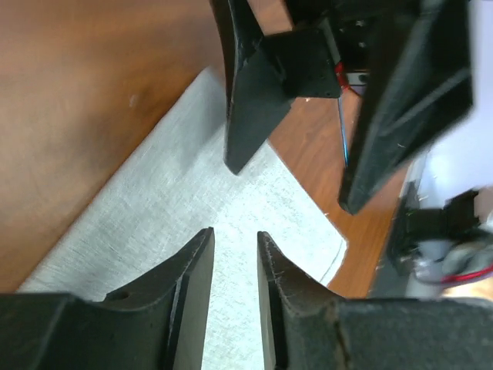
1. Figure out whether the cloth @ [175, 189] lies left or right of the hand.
Left.
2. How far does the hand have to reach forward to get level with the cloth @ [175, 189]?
About 6.4 centimetres.
